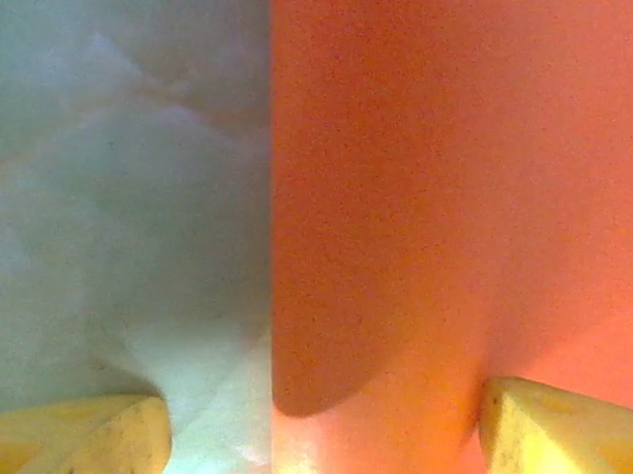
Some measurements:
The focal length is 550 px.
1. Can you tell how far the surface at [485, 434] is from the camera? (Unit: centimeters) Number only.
10
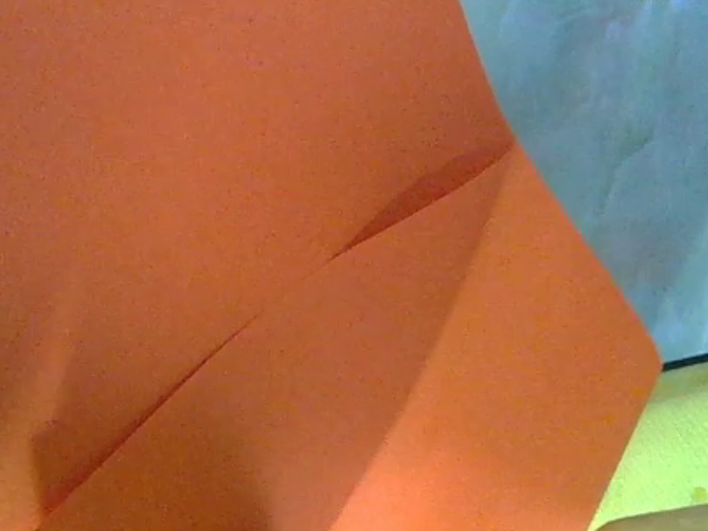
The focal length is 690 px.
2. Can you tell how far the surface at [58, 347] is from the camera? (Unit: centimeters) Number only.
7
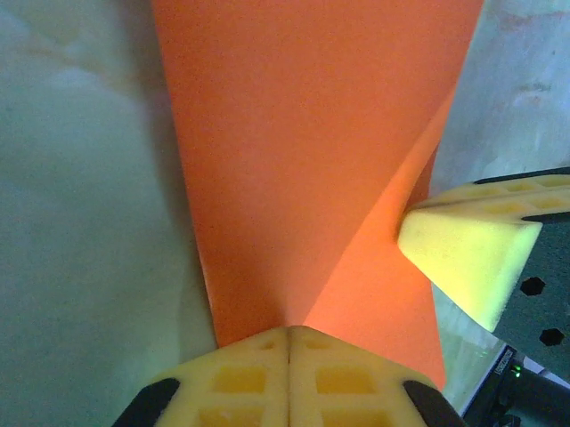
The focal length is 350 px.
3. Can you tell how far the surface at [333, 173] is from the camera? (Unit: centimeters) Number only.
9
